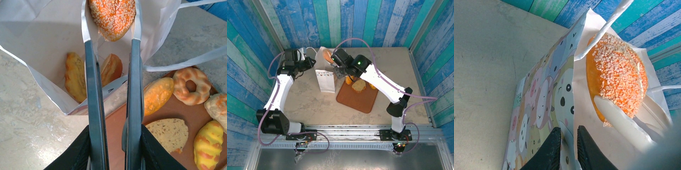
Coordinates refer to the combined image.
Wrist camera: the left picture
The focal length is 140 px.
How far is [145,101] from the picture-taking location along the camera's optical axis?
1.071 ft

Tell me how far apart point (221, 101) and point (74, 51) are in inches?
14.77

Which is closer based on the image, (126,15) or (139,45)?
(139,45)

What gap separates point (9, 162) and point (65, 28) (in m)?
0.35

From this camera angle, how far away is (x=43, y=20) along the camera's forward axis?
0.604 feet

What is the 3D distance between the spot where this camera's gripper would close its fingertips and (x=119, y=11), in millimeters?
115

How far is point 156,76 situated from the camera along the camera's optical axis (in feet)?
1.30

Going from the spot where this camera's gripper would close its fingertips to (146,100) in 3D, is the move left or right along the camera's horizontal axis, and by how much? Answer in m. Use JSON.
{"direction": "right", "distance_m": 0.076}

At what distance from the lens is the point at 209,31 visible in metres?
0.43

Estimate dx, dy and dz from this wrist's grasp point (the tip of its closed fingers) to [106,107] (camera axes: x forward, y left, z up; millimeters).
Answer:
(277, 21, -29)

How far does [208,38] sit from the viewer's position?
430mm

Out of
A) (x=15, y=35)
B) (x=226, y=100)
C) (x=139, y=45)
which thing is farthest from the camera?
(x=226, y=100)

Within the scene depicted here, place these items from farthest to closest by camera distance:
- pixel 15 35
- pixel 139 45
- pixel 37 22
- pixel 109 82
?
pixel 109 82 > pixel 37 22 > pixel 15 35 > pixel 139 45

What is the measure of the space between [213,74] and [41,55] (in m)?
0.45

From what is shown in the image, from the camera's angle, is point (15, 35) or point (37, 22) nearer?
point (15, 35)

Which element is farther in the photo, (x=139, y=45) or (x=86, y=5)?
(x=86, y=5)

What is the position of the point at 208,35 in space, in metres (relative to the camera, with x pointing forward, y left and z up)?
(0.432, -0.296, 0.152)

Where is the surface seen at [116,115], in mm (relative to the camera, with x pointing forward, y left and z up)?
(365, -7, -81)

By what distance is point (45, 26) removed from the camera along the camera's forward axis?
0.19 metres

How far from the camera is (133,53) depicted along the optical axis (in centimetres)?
10.6

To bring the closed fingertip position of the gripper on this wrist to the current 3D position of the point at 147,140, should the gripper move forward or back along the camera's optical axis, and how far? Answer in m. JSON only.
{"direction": "back", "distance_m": 0.025}

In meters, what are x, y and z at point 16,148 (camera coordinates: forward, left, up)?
(0.342, 0.241, -0.161)

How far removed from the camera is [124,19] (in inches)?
5.64

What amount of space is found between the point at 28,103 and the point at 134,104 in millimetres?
370

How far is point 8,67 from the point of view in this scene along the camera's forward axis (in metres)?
0.38

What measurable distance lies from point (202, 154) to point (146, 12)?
339mm

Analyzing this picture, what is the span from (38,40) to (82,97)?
14.5cm
